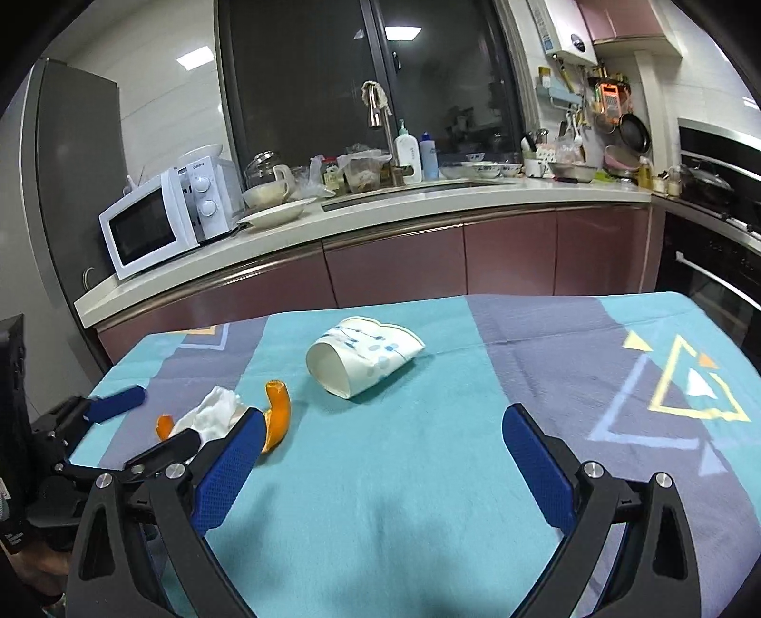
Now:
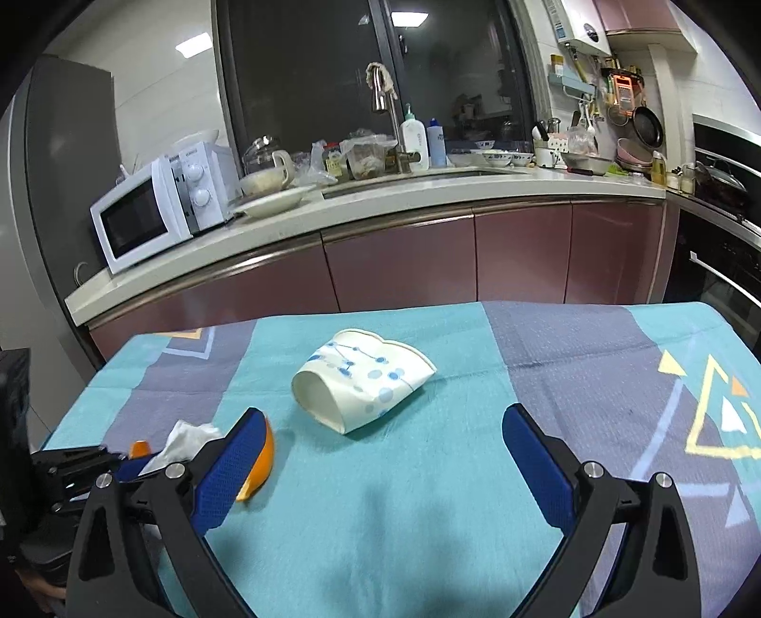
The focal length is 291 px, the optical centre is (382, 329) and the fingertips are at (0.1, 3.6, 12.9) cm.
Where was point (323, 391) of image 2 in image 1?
[333, 361]
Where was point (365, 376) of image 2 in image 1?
[366, 349]
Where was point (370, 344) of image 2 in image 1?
[370, 327]
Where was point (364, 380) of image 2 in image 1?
[366, 352]
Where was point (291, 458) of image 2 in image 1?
[304, 421]
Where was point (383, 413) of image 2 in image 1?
[381, 378]
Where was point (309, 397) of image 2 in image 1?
[320, 369]
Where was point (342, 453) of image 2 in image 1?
[347, 414]
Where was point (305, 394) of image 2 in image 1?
[316, 367]
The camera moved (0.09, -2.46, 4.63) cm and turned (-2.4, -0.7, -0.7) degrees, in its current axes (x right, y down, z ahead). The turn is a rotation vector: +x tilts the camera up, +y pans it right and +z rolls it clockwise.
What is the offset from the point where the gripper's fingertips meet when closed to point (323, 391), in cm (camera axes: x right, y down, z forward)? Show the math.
Match in image 1: (333, 361)
Lens distortion: small
Without the rotation = (333, 361) rotated by (2.4, 0.7, 0.7) degrees = (337, 348)
Parallax in y = 348 - 391 = -43 px
Pixels from centre = 348 - 329 = 19 px
Depth = (focal length · move down - pixels from centre · move ahead) / parallax = (291 · (-2.46) - 19 · 4.63) / (-43) = (-715.86 - 87.97) / (-43) = -803.83 / (-43) = 18.7 cm
Right of the camera ≈ -3.9 cm
Down from the camera ≈ 4.1 cm
Offset = (right, down, depth) - fingertips = (-3.9, 4.1, 18.7) - (0.1, 3.6, 12.9) = (-4.0, 0.5, 5.8) cm
Between the fingers? no
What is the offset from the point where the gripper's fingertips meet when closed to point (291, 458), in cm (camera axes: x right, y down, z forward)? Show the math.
Match in image 1: (304, 421)
Lens distortion: too large to triangulate
Depth by eye ≈ 17.9 cm
Right of the camera ≈ -6.3 cm
Down from the camera ≈ 8.9 cm
Offset = (right, down, depth) - fingertips = (-6.3, 8.9, 17.9) - (0.1, 3.6, 12.9) = (-6.4, 5.3, 5.0) cm
Between the fingers? no
